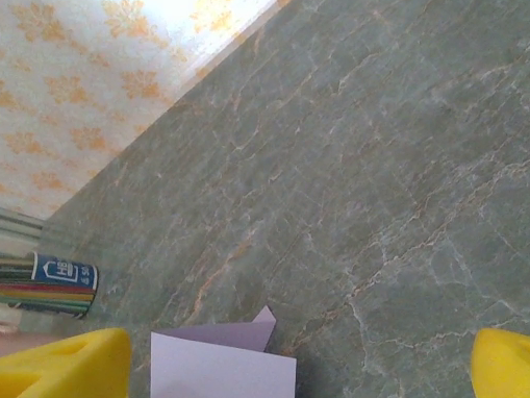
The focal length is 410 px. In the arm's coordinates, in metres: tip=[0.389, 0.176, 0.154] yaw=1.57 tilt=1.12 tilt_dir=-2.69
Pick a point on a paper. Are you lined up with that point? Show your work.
Paper: at (221, 392)
Spot straight below the gripper: (504, 379)
Error right in the picture ≈ -0.148 m
Error up in the picture ≈ -0.002 m
Picture right, in the arm's axes = (cos(yaw), sin(yaw)) = (cos(1.57), sin(1.57)) = (0.001, 1.000)
Picture up, in the arm's axes = (-sin(yaw), cos(yaw)) = (-1.000, 0.001)
Move = error right × picture right + error up × picture up = -0.148 × (0.001, 1.000) + (-0.002) × (-1.000, 0.001) = (0.002, -0.148) m
Goal = tip + move = (0.389, 0.176) + (0.002, -0.148) = (0.391, 0.028) m
Distance to move = √(0.002² + (-0.148)²) = 0.148 m
Lined up (within 0.02 m)? 0.148 ≥ 0.02, so no
